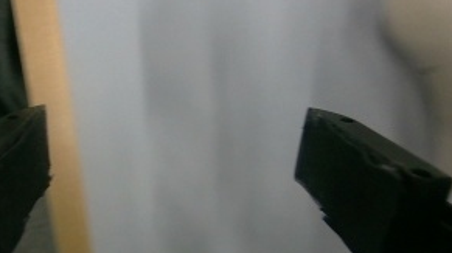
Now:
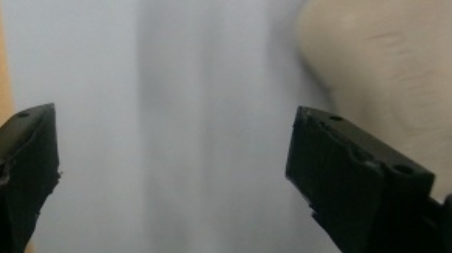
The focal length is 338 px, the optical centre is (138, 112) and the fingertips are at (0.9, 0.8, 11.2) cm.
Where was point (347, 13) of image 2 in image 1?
out of view
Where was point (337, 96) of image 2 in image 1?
[436, 78]
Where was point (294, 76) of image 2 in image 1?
[376, 60]
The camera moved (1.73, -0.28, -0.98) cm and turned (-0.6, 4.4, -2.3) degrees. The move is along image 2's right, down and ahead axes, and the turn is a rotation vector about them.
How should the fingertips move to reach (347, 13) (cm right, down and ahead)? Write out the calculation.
Same point in image 1: out of view, so can't triangulate
Estimated depth: about 14.2 cm
Right of the camera = (x - centre x) * depth / focal length = (347 - 138) * 14.2 / 338 = 8.8 cm
Down from the camera = (y - centre y) * depth / focal length = (13 - 112) * 14.2 / 338 = -4.2 cm
Offset = (right, down, depth) - fingertips = (8.8, -4.2, 14.2) - (0.9, 0.8, 11.2) = (7.9, -5.0, 3.0) cm
Would the fingertips close on that exact spot? no
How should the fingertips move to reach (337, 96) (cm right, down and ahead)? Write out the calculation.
Same point in image 1: (436, 78)
Lens distortion: small
Without the rotation = (436, 78) rotated by (0.6, -4.4, 2.3) degrees = (394, 87)
Parallax in x = 394 - 337 = 57 px
Pixels from centre = 394 - 138 = 256 px
Depth = (focal length * move right - pixels from centre * move ahead) / parallax = (338 * 1.73 - 256 * (-0.98)) / 57 = (584.74 - (-250.88)) / 57 = 835.62 / 57 = 14.7 cm
Right of the camera = (x - centre x) * depth / focal length = (337 - 138) * 14.7 / 338 = 8.7 cm
Down from the camera = (y - centre y) * depth / focal length = (96 - 112) * 14.7 / 338 = -0.7 cm
Offset = (right, down, depth) - fingertips = (8.7, -0.7, 14.7) - (0.9, 0.8, 11.2) = (7.8, -1.5, 3.5) cm
Would the fingertips close on that exact spot? no
